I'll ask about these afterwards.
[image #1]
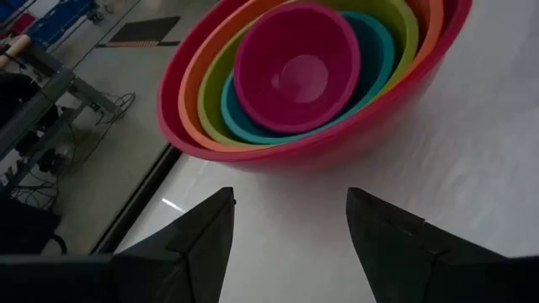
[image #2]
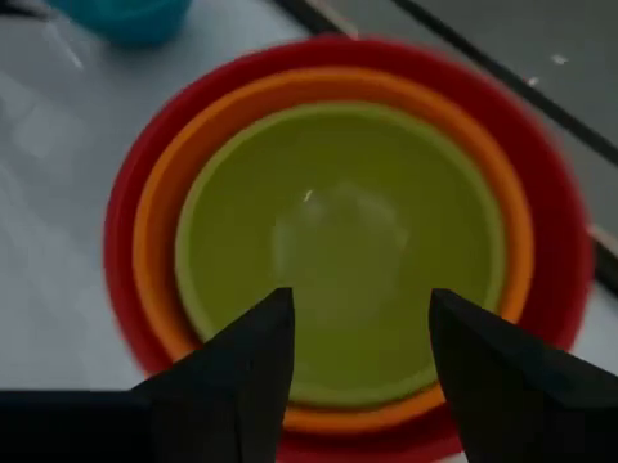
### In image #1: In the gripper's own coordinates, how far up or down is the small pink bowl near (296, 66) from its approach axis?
1.8in up

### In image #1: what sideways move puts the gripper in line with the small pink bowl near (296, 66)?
0.5in to the right

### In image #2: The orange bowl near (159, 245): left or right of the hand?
left

